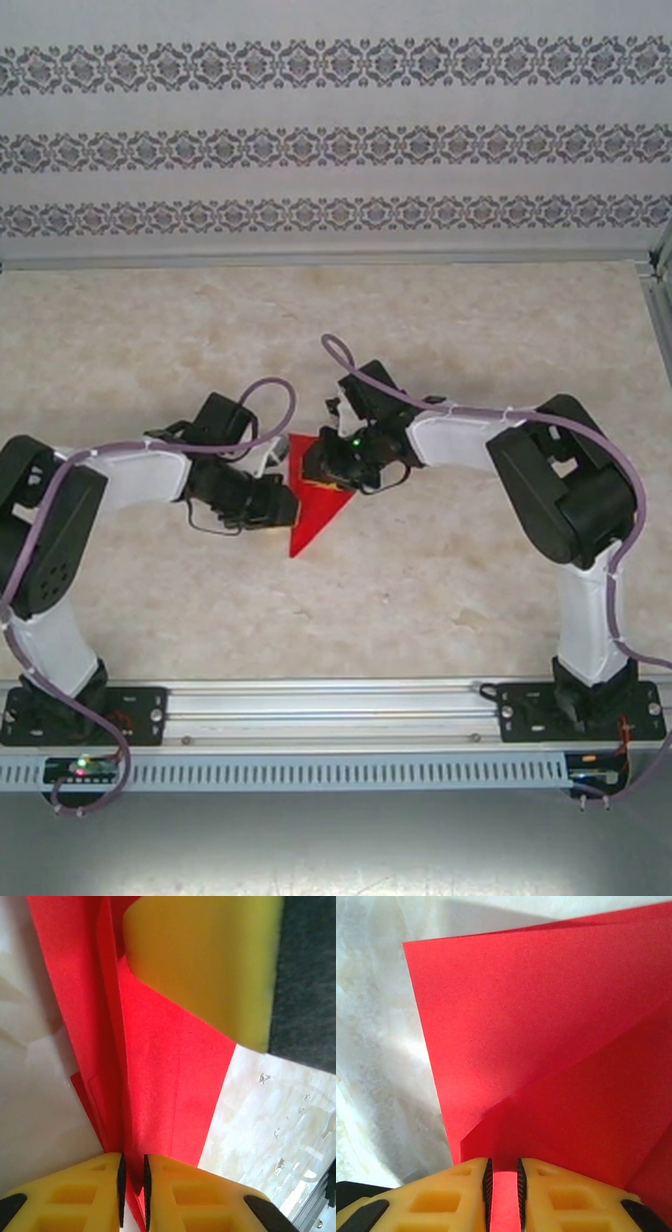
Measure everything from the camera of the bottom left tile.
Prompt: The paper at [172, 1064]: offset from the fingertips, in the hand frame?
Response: right 1.3 cm, up 2.9 cm and forward 2.0 cm

